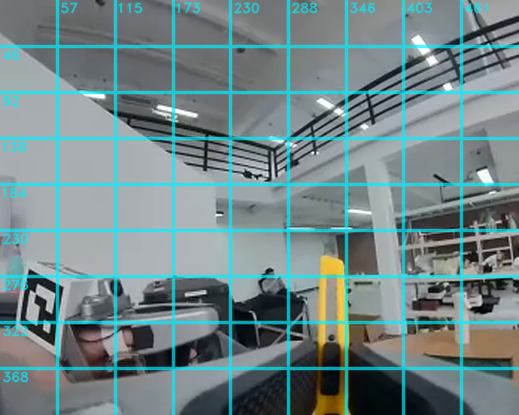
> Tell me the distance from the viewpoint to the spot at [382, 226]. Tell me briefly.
The depth is 8.0 ft.
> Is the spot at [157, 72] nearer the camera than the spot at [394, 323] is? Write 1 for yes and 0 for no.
0
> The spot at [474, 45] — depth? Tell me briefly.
The camera is 5.8 ft from the spot at [474, 45].
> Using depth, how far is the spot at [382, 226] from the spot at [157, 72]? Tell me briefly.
20.0 ft
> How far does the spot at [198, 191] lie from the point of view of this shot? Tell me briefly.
The camera is 7.8 ft from the spot at [198, 191].
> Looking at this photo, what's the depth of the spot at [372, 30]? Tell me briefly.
It's about 10.5 ft away.
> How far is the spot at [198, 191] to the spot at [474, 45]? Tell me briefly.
About 12.9 ft.
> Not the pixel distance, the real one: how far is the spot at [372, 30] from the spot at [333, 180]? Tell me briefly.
It's about 9.6 ft.
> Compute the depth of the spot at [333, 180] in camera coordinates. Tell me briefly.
Depth: 11.4 ft.
